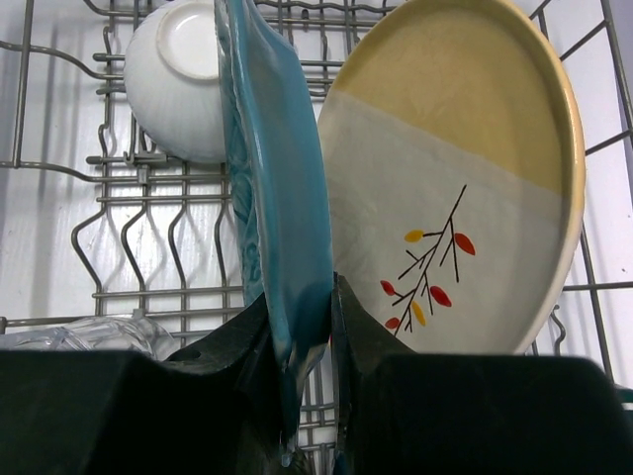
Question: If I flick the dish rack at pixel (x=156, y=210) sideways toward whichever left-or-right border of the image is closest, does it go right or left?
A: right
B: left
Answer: B: left

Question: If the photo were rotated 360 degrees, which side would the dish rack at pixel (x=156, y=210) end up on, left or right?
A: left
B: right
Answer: A: left

